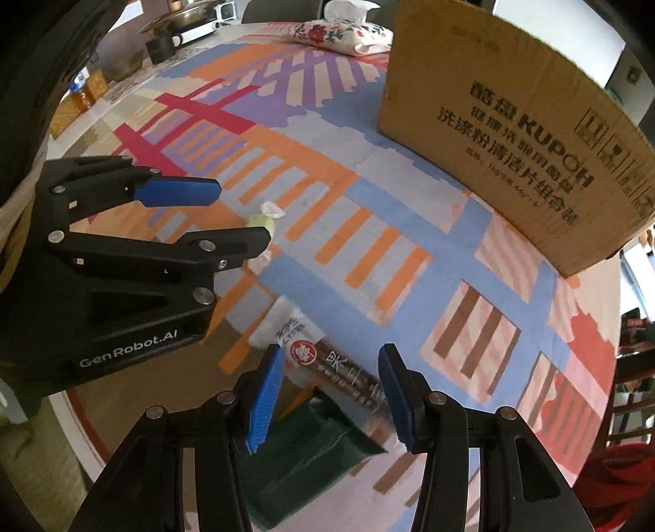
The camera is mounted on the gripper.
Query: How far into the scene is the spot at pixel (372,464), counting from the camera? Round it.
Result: approximately 0.11 metres
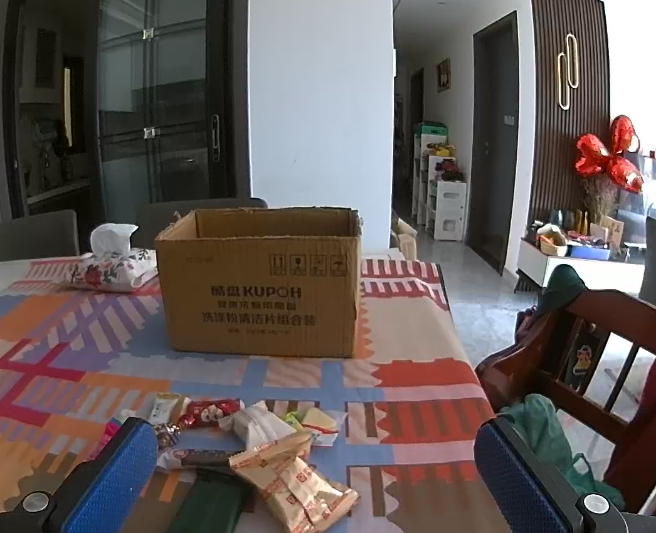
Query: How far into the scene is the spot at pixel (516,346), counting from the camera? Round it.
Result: approximately 0.55 metres
